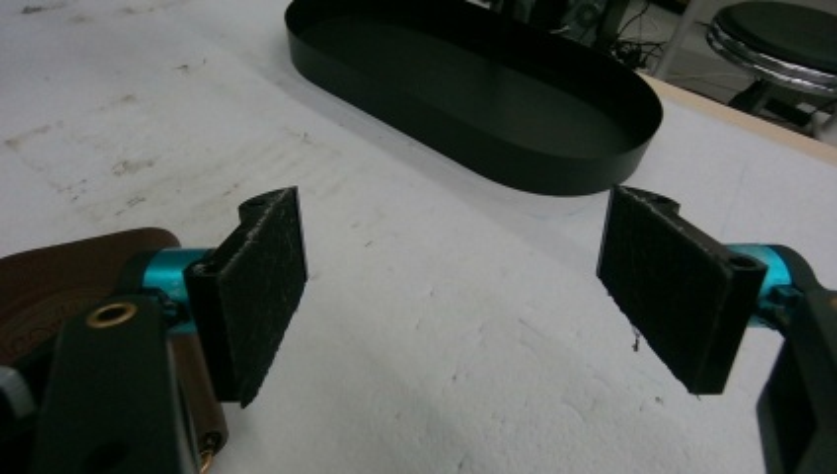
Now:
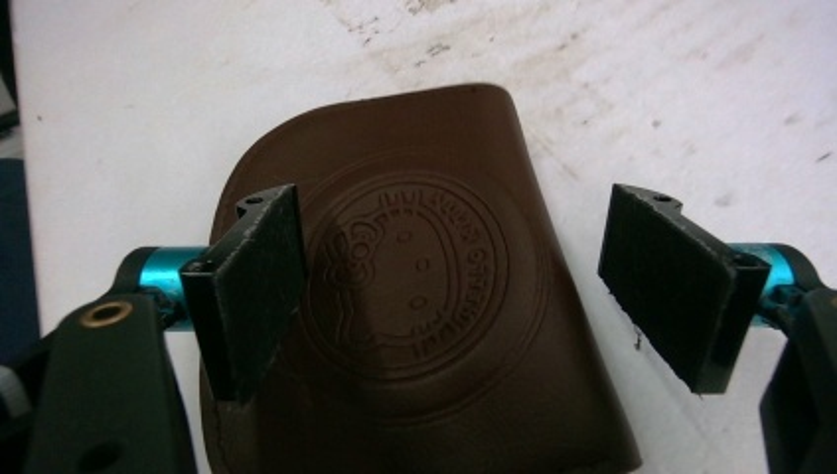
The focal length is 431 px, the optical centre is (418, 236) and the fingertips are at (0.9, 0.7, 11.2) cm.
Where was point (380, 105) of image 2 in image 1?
[77, 246]
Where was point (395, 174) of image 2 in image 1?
[77, 291]
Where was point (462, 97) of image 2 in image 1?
[132, 238]
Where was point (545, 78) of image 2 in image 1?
[214, 214]
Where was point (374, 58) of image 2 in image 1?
[80, 211]
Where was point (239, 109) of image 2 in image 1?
out of view
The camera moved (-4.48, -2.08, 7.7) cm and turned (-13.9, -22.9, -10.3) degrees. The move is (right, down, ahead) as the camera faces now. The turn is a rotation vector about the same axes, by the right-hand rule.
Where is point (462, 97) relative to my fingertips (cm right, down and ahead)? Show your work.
Same point in image 1: (132, 238)
Lens distortion: small
Corrected for the turn = (132, 238) rotated by (13.9, 22.9, 10.3) degrees = (343, 107)
Disparity in x = 343 - 462 = -119 px
Pixels from centre = 343 - 418 = -75 px
Depth = (focal length * move right - pixels from centre * move ahead) / disparity = (431 * (-4.48) - (-75) * 7.7) / (-119) = (-1930.88 - (-577.5)) / (-119) = -1353.38 / (-119) = 11.4 cm
Right of the camera = (x - centre x) * depth / focal length = (462 - 418) * 11.4 / 431 = 1.2 cm
Down from the camera = (y - centre y) * depth / focal length = (97 - 236) * 11.4 / 431 = -3.7 cm
Offset = (right, down, depth) - fingertips = (1.2, -3.7, 11.4) - (0.9, 0.7, 11.2) = (0.3, -4.4, 0.2) cm
If I closed now, would that point be between the fingertips? no
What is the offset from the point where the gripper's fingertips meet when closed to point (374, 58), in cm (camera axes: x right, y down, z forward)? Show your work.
Same point in image 1: (80, 211)
Lens distortion: small
Corrected for the turn = (80, 211) rotated by (13.9, 22.9, 10.3) degrees = (307, 78)
Disparity in x = 307 - 374 = -67 px
Pixels from centre = 307 - 418 = -111 px
Depth = (focal length * move right - pixels from centre * move ahead) / disparity = (431 * (-4.48) - (-111) * 7.7) / (-67) = (-1930.88 - (-854.7)) / (-67) = -1076.18 / (-67) = 16.1 cm
Right of the camera = (x - centre x) * depth / focal length = (374 - 418) * 16.1 / 431 = -1.6 cm
Down from the camera = (y - centre y) * depth / focal length = (58 - 236) * 16.1 / 431 = -6.6 cm
Offset = (right, down, depth) - fingertips = (-1.6, -6.6, 16.1) - (0.9, 0.7, 11.2) = (-2.5, -7.3, 4.9) cm
If I closed now, would that point be between the fingertips? no
